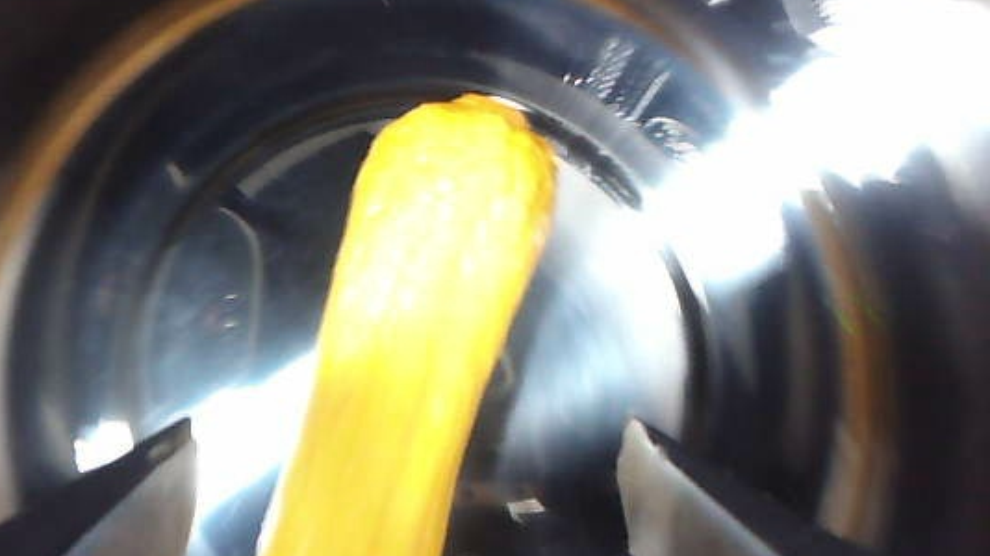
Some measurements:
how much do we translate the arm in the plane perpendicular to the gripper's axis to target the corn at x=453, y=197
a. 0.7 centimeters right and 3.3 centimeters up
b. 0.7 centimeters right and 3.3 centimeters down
a
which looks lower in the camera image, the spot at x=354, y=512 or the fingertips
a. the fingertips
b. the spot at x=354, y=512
b
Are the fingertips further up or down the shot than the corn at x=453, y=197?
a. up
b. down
b
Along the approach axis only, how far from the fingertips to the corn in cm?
2.5 centimeters
